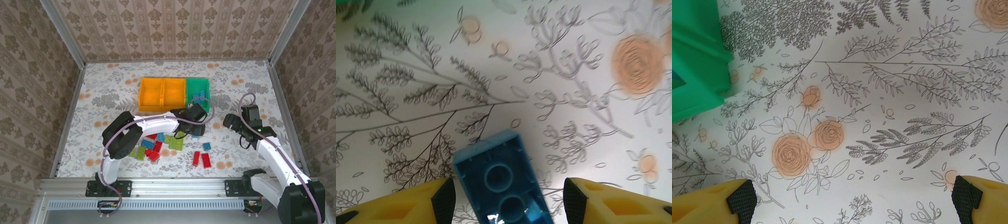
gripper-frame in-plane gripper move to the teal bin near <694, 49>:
left 13.6 centimeters, up 3.6 centimeters
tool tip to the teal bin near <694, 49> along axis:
12.0 centimeters
